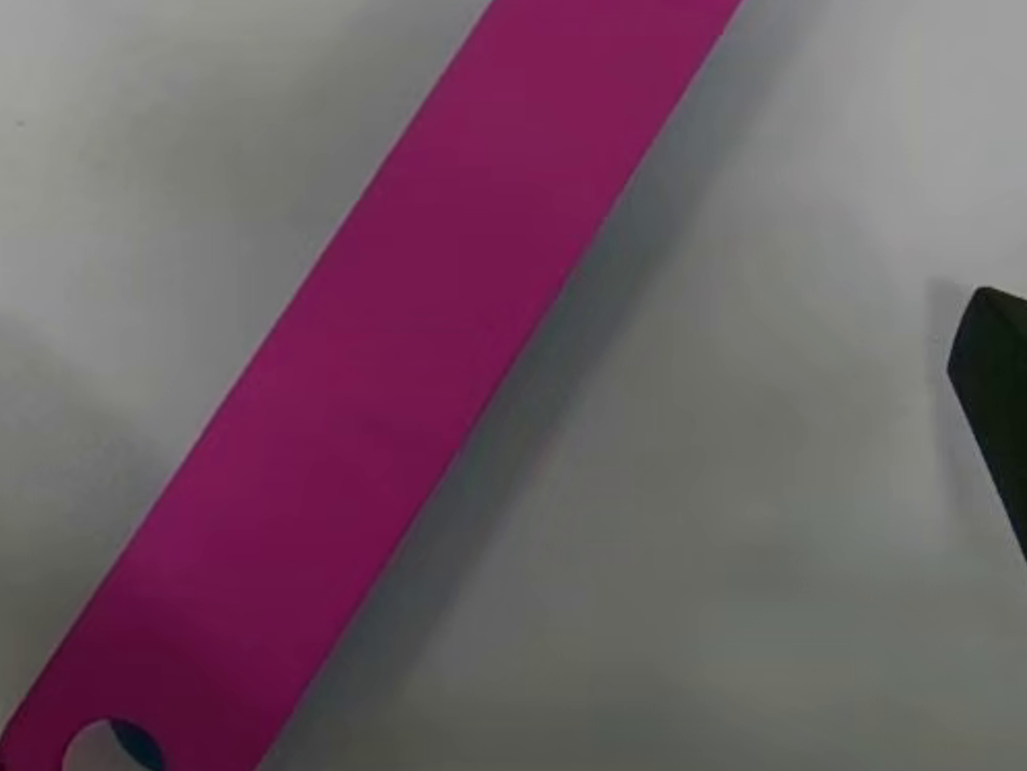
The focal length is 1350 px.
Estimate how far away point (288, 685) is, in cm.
11.5
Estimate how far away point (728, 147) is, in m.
0.138
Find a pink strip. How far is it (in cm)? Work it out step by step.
Location: (238, 581)
Edge pixels: (341, 227), (521, 345)
Span in pixels = √((521 - 341)² + (345 - 227)²) = 215 px
True span ≈ 1.9 cm
Depth = focal length · true span / span in pixels = 1350 · 1.9 / 215 = 11.9 cm
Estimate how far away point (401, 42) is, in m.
0.139
